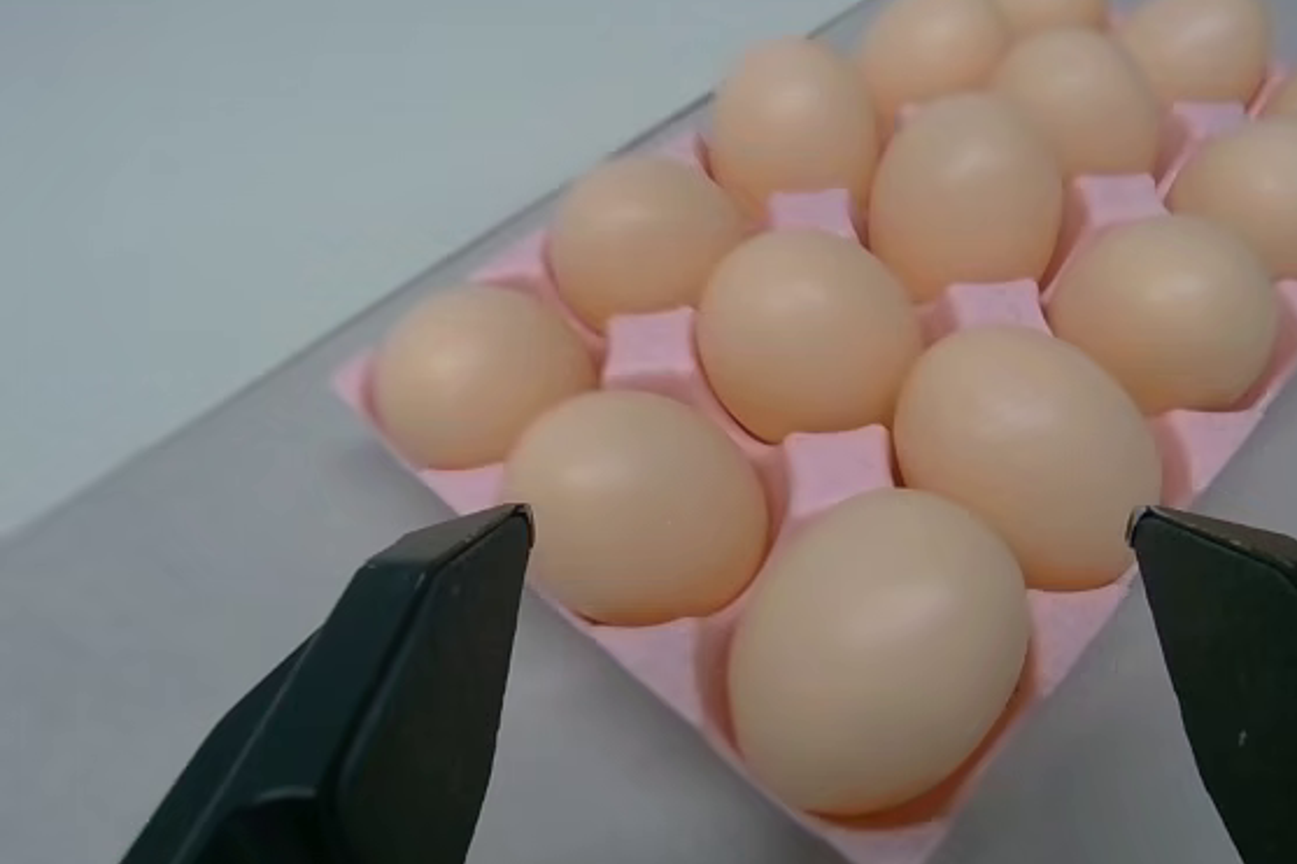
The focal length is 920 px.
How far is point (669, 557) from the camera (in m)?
0.142
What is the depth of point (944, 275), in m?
0.176
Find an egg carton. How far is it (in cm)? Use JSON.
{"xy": [643, 352], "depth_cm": 16.4}
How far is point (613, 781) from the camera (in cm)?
14.2
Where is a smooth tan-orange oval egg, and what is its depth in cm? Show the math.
Location: (881, 636)
Edge pixels: (766, 784), (982, 524)
Apparent size = √((982 - 766)² + (784 - 524)²) = 338 px
Physical size ≈ 4.5 cm
Depth = focal length × physical size / apparent size = 920 × 4.5 / 338 = 12.2 cm
